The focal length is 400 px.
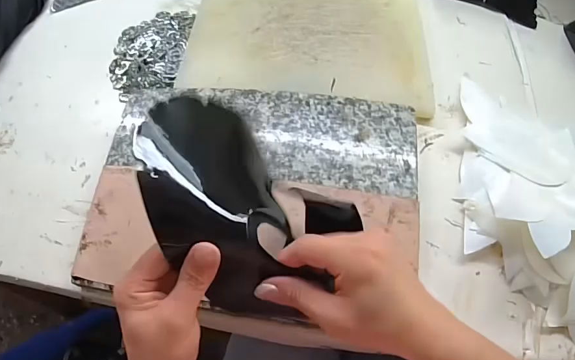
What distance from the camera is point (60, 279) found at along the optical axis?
0.433m

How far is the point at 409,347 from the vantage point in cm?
23.7

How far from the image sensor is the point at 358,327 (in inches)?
9.39

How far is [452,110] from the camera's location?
51.7cm

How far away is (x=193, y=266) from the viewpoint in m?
0.242

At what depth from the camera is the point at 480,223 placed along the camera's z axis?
43.1cm

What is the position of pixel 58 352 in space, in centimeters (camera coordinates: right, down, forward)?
(-58.2, 42.9, 83.7)

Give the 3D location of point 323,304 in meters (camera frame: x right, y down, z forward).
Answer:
(0.025, 0.079, 0.252)

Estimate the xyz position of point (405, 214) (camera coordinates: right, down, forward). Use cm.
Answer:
(12.8, 3.3, 42.4)

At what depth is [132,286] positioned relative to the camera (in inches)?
9.58

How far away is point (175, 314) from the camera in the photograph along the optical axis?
0.240 m

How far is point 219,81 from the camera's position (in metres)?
0.520
